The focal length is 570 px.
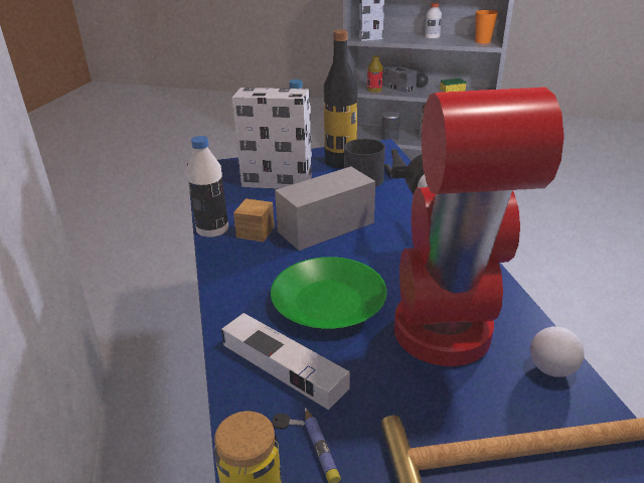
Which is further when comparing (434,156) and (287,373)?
(287,373)

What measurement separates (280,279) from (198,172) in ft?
0.843

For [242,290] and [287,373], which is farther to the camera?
[242,290]

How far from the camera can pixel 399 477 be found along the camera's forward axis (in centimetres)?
63.6

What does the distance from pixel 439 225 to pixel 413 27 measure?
1857 millimetres

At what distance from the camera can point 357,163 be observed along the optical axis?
1227 mm

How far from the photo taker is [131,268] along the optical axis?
208.5 cm

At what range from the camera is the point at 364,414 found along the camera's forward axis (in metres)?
0.737

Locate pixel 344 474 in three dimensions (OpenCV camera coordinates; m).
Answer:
(0.026, 0.270, 0.664)

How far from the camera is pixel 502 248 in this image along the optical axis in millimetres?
744

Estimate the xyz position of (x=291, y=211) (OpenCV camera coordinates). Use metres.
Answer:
(-0.056, -0.053, 1.029)

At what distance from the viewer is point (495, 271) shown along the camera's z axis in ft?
2.504

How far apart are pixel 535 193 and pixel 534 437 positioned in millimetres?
1990

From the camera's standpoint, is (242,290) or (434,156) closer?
(434,156)

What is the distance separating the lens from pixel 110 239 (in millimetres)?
2250

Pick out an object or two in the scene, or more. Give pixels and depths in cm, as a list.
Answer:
- cube [254, 219]: 106.2 cm
- jar [247, 450]: 55.1 cm
- hammer [503, 445]: 66.6 cm
- mug [366, 161]: 122.0 cm

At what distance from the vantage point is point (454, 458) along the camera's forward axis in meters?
0.657

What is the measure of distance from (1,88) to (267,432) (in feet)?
3.030
